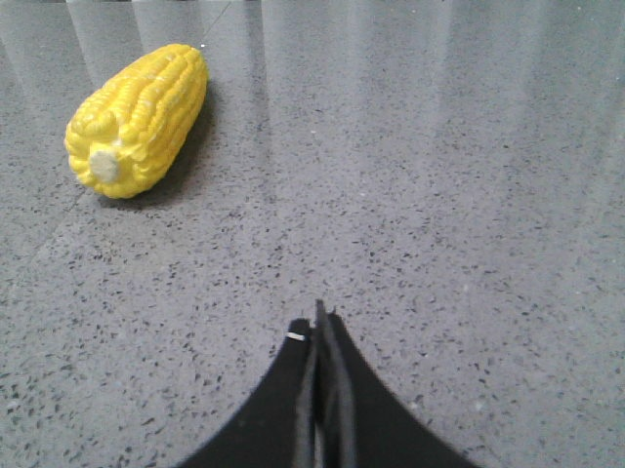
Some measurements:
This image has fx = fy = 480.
Prompt: Distance of the spot at pixel (x=141, y=55) from camera < 1.1 m? Return a boolean.
Response: True

Prompt: depth from camera for the spot at pixel (x=558, y=303)
Response: 0.184 m

Prompt: Does the camera see the spot at pixel (x=572, y=256) at a greater distance than the spot at pixel (x=229, y=352)? Return a boolean.
Response: True

Prompt: The spot at pixel (x=422, y=432) is less than 0.1 m from camera, true? Return a boolean.
Response: True

Prompt: How far into the scene is the spot at pixel (x=204, y=293), counting from the camera?
Response: 0.193 m

